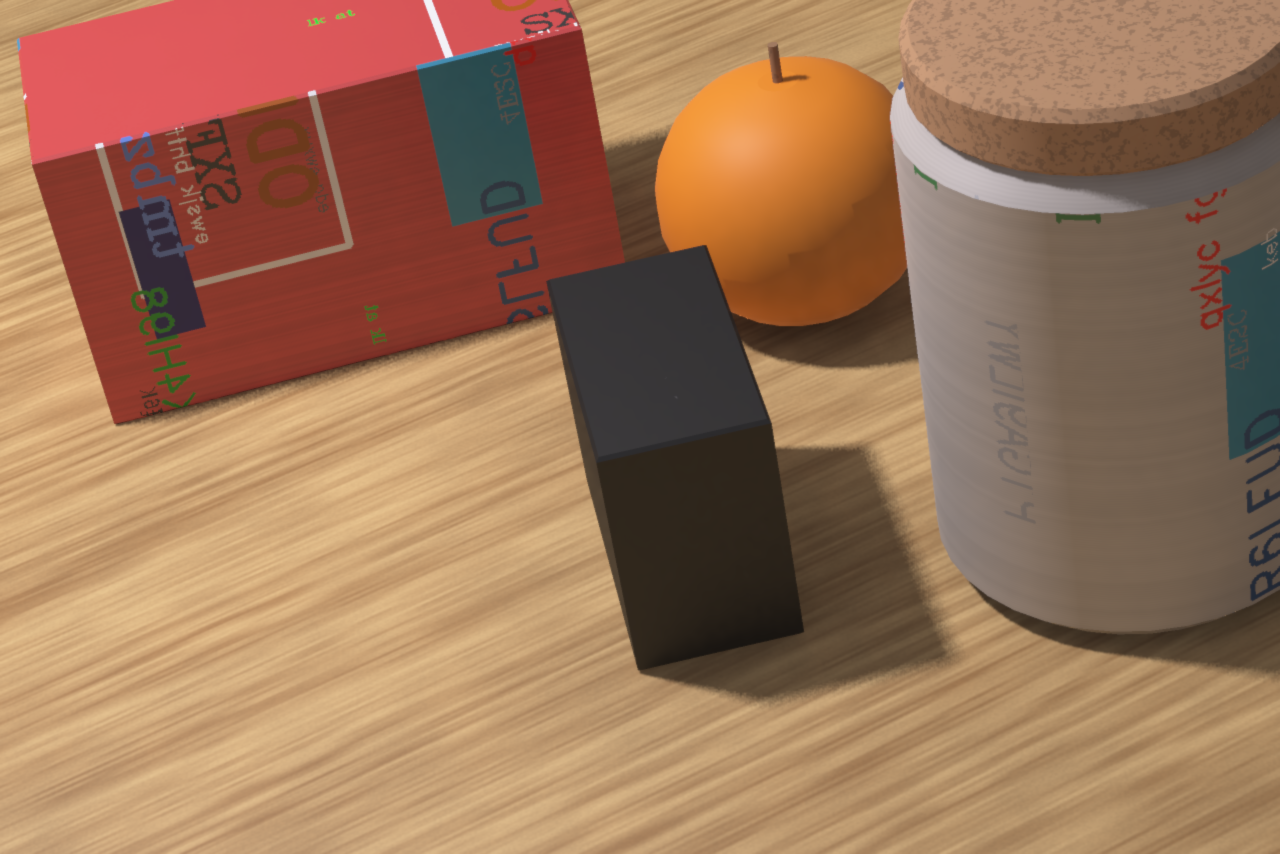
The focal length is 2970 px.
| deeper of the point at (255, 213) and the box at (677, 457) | the point at (255, 213) |
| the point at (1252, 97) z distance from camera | 22.3 inches |
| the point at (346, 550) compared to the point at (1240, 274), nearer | the point at (1240, 274) |
